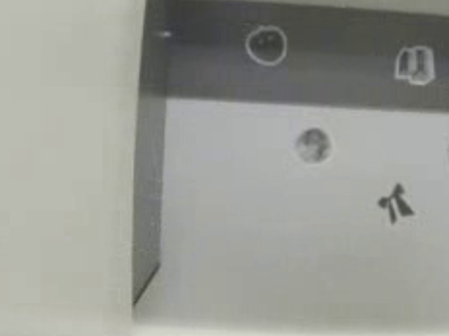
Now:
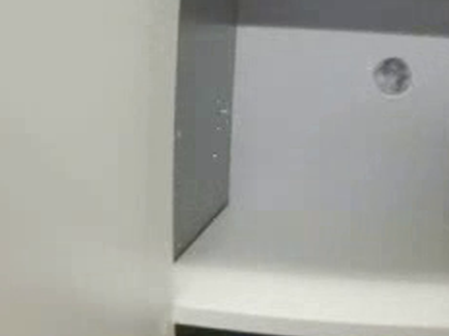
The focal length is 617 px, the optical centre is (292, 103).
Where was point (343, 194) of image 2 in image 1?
[269, 254]
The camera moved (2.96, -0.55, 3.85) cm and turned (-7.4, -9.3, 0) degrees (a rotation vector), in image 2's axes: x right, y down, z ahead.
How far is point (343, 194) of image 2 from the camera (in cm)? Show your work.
Same point in image 1: (269, 254)
Lens distortion: too large to triangulate
Estimated depth ≈ 62.9 cm
